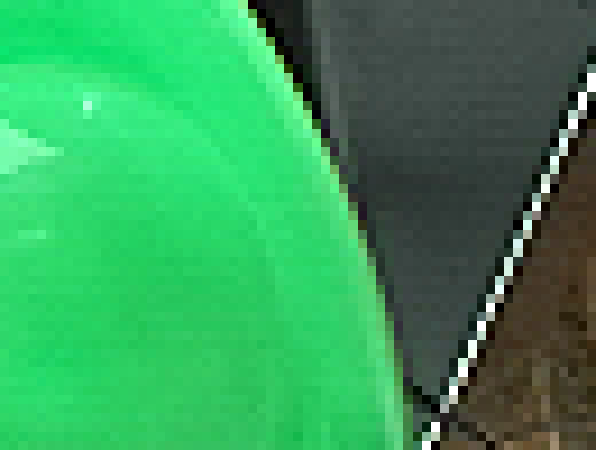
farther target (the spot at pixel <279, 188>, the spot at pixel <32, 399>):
the spot at pixel <32, 399>
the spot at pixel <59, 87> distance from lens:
0.160 meters
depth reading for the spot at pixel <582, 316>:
0.779 meters
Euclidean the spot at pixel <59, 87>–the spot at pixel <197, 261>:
0.045 meters
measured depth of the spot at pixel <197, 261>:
0.153 meters
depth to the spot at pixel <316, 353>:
0.132 meters
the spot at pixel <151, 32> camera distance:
0.134 meters
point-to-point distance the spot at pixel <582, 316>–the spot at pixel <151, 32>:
0.711 meters
